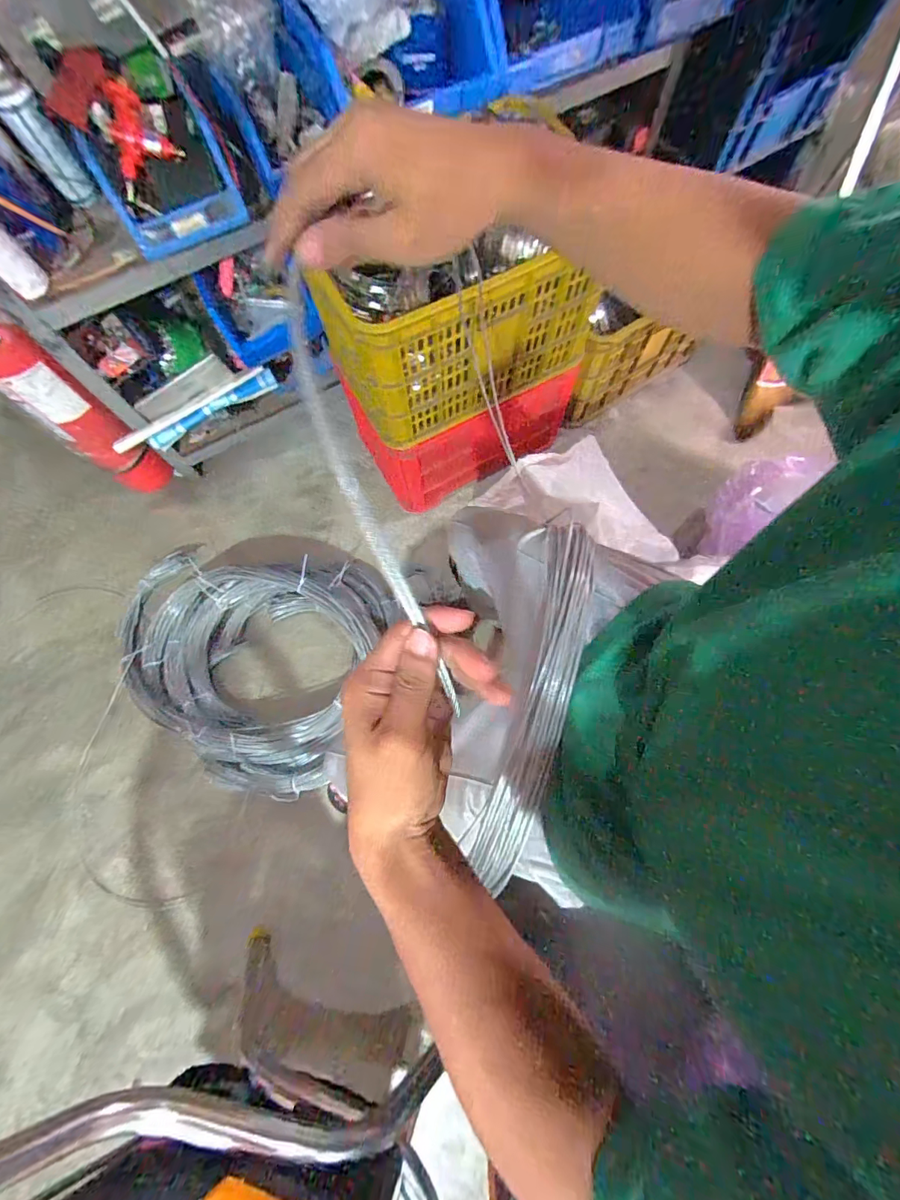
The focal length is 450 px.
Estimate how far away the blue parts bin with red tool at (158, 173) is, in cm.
78.1
